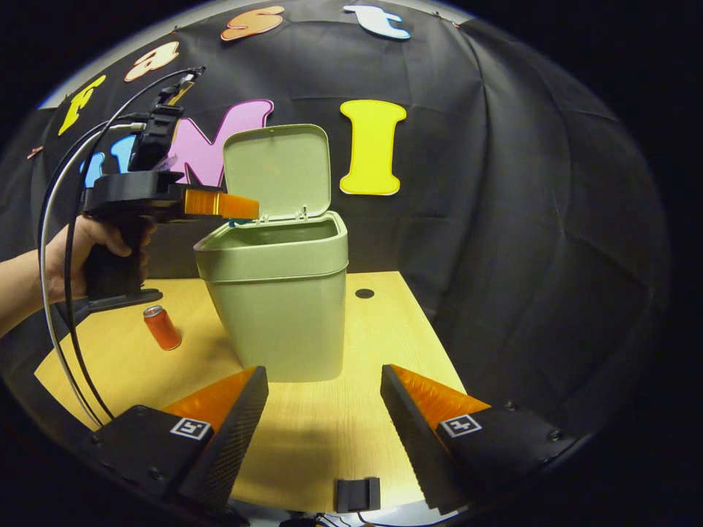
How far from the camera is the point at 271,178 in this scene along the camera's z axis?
39.2 cm

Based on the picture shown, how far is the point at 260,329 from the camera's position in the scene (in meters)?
0.317

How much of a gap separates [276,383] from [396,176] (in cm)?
62.4

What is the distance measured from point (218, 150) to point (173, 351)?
0.599 meters

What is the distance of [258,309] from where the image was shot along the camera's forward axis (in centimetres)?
30.1

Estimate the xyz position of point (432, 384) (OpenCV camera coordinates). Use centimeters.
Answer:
(4.8, 7.5, 11.0)

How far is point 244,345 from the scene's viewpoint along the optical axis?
0.330m

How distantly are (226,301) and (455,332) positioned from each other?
799mm

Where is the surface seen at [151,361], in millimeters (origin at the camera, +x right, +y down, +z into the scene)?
(-463, 264, 357)

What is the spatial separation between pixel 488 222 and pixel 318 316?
594 millimetres

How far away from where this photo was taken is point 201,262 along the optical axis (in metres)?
0.262

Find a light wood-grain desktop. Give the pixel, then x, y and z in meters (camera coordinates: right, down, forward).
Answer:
(321,432), at (-0.035, 0.299, 0.276)

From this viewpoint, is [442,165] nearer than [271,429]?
No

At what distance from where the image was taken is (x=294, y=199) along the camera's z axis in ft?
1.383

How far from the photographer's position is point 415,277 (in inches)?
32.10

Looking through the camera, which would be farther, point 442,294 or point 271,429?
point 442,294

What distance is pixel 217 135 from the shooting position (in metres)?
0.453

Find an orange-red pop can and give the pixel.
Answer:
[162, 327]

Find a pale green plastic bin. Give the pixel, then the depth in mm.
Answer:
(281,307), 304 mm

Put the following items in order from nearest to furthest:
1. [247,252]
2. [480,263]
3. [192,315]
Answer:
1. [247,252]
2. [192,315]
3. [480,263]
